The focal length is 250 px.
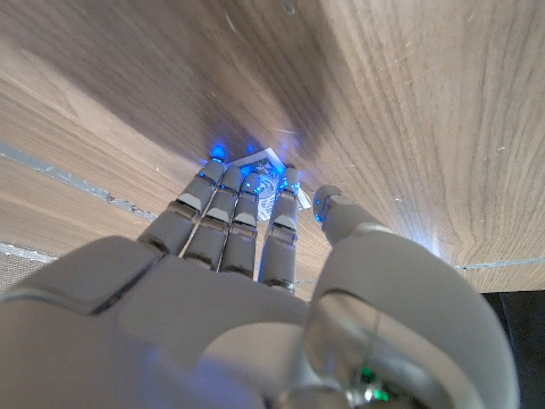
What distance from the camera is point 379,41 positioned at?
114 mm

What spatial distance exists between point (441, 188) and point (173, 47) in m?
0.209

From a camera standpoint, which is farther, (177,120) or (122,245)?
(177,120)

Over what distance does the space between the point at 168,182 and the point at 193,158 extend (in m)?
0.042

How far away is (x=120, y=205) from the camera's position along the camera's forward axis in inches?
9.40

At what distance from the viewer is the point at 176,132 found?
15.7 cm

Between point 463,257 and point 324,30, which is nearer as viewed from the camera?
point 324,30

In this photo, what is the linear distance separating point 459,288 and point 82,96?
180mm

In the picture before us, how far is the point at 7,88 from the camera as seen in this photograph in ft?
0.424

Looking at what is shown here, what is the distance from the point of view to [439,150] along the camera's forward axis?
17.2 centimetres

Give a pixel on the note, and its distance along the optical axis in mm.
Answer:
(266, 172), 177 mm

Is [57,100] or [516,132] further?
[516,132]

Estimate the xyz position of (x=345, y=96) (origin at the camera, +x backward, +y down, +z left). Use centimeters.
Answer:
(-13.6, -5.2, -3.7)

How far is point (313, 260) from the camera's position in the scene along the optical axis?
380mm

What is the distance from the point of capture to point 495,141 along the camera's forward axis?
0.165 meters

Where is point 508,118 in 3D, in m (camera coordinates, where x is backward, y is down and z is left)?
(-0.150, -0.043, -0.130)

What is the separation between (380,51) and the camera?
0.117m
